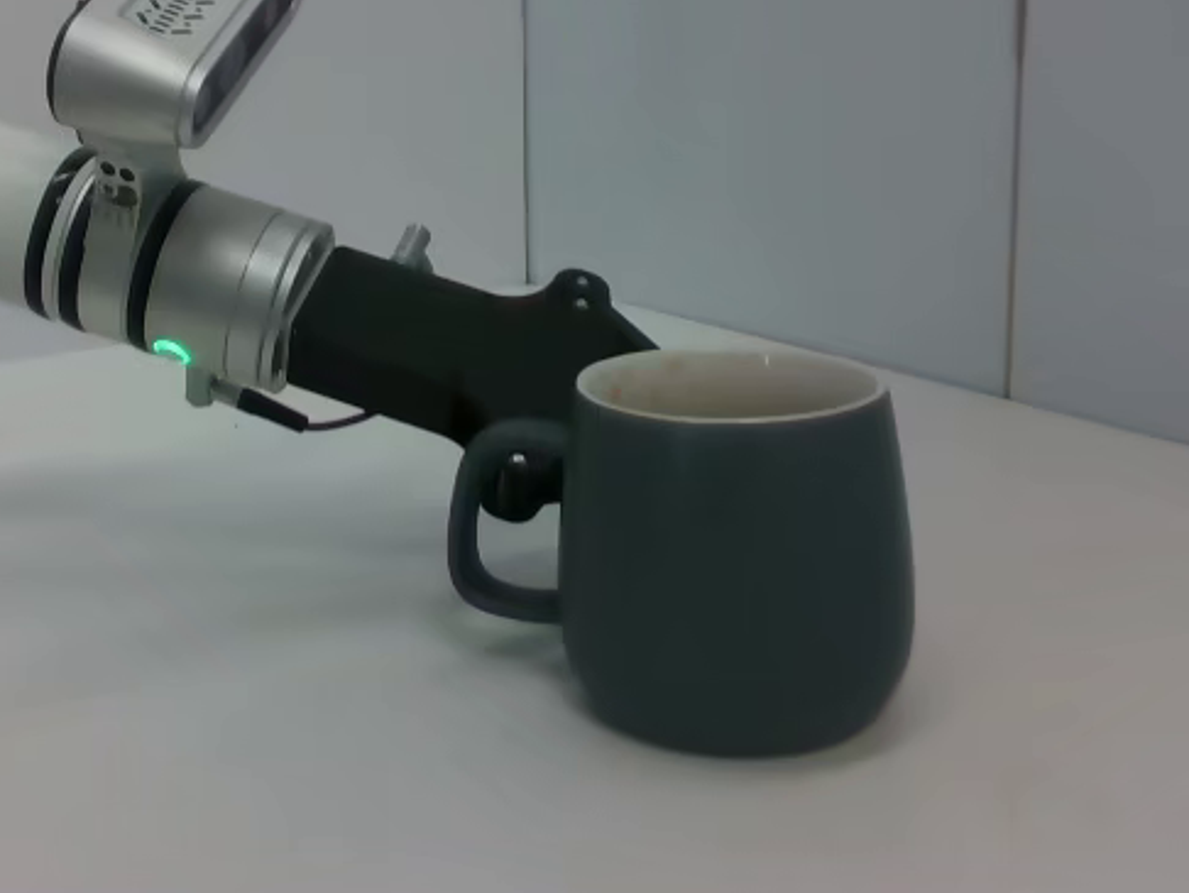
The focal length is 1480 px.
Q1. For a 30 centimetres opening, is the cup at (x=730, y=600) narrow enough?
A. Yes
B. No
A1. A

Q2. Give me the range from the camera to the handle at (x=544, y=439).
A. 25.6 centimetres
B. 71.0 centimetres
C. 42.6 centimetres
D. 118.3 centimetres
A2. C

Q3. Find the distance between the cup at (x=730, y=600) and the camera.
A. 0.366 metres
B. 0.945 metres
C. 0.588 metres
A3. A

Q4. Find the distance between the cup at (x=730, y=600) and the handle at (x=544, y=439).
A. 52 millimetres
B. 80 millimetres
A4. B

